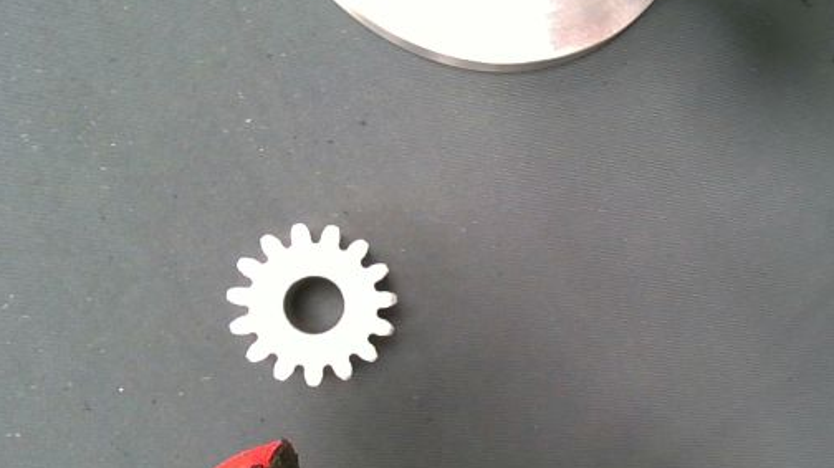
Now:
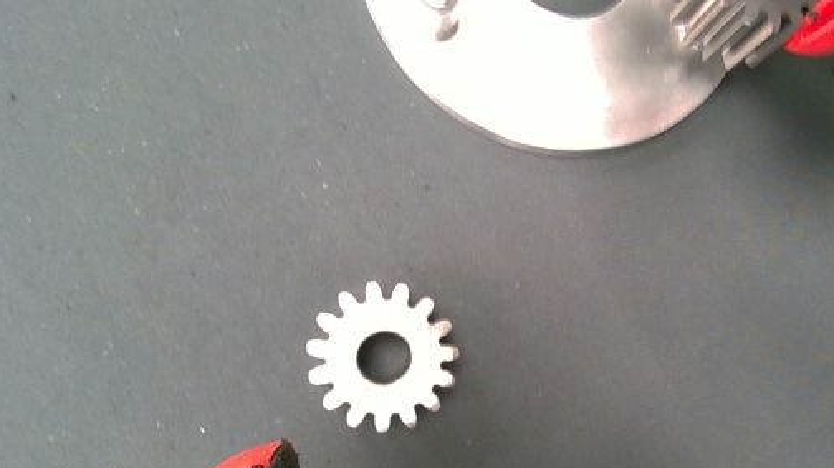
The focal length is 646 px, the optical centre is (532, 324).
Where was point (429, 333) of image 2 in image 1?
[363, 278]
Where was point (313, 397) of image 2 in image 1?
[238, 350]
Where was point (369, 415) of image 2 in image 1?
[299, 368]
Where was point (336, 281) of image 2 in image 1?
[265, 227]
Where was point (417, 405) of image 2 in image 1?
[352, 356]
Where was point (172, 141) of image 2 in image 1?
[72, 69]
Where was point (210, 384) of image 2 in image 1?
[128, 339]
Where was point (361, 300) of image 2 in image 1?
[287, 243]
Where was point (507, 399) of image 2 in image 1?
[455, 351]
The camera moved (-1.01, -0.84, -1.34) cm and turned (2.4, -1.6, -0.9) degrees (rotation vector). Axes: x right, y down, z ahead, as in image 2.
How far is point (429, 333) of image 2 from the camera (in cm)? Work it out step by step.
In image 1: (363, 278)
Lens distortion: small
With the camera's turn undone = (363, 278) rotated by (-2.4, 1.6, 0.9) degrees = (383, 303)
Disparity in x = 383 - 429 = -46 px
Pixels from centre = 383 - 532 = -149 px
Depth = (focal length * move right - pixels from centre * move ahead) / disparity = (646 * (-1.01) - (-149) * (-1.34)) / (-46) = (-652.46 - 199.66) / (-46) = -852.12 / (-46) = 18.5 cm
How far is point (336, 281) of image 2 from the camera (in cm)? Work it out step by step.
In image 1: (265, 227)
Lens distortion: small
With the camera's turn undone = (265, 227) rotated by (-2.4, 1.6, 0.9) degrees = (289, 251)
Disparity in x = 289 - 336 = -47 px
Pixels from centre = 289 - 532 = -243 px
Depth = (focal length * move right - pixels from centre * move ahead) / disparity = (646 * (-1.01) - (-243) * (-1.34)) / (-47) = (-652.46 - 325.62) / (-47) = -978.08 / (-47) = 20.8 cm
